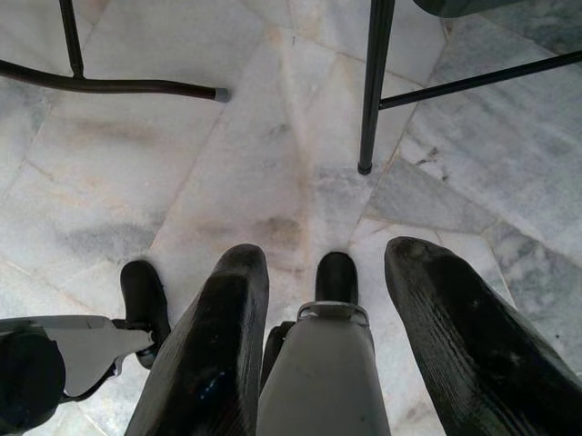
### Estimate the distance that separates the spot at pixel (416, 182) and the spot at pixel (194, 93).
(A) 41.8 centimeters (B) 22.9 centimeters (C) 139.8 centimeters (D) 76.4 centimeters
(A)

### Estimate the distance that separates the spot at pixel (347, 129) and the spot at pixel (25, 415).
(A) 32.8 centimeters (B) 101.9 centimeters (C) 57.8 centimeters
(C)

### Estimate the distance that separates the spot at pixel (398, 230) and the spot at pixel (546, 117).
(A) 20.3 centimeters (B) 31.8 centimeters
(B)

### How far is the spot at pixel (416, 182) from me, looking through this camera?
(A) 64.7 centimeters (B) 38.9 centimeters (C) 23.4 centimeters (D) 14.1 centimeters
(A)

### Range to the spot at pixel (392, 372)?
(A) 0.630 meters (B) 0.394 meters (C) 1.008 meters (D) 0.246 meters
(A)

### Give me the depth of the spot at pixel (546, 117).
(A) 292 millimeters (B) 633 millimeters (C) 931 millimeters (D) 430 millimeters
(B)

